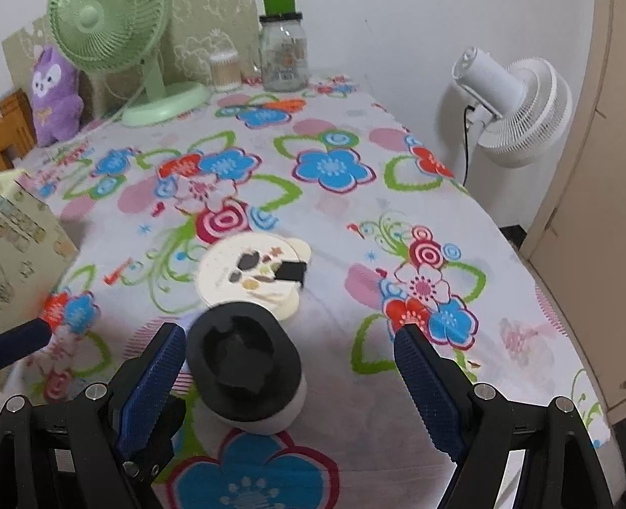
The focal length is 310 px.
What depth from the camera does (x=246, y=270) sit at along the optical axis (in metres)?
0.202

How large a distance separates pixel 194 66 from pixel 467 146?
61.4 cm

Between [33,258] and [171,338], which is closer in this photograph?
[171,338]

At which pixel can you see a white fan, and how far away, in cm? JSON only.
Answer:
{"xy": [518, 112], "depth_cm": 49.2}

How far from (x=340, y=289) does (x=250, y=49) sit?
557 mm

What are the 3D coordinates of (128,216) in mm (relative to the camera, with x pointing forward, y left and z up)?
(257, 175, 36)

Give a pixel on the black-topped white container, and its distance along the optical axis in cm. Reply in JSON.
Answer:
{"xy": [249, 379], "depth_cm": 12.9}

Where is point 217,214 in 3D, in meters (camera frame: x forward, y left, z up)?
(0.254, 0.081, 0.034)

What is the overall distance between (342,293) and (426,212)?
0.112m

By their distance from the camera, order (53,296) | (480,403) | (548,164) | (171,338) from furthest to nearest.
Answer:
(548,164) → (53,296) → (171,338) → (480,403)

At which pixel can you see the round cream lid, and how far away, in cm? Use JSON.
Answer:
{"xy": [254, 275], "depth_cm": 19.9}

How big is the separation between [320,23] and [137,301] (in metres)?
0.612

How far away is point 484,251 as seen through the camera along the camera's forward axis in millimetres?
221

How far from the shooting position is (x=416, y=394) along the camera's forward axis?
94 mm

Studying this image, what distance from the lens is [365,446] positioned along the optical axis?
5.25 inches

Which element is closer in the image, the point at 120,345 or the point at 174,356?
the point at 174,356

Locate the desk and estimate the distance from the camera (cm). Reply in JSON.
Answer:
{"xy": [342, 212], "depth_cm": 25.3}

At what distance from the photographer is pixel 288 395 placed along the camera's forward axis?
13.2 centimetres

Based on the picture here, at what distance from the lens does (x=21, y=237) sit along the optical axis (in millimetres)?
155

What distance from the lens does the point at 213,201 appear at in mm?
267

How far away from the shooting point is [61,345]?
162mm
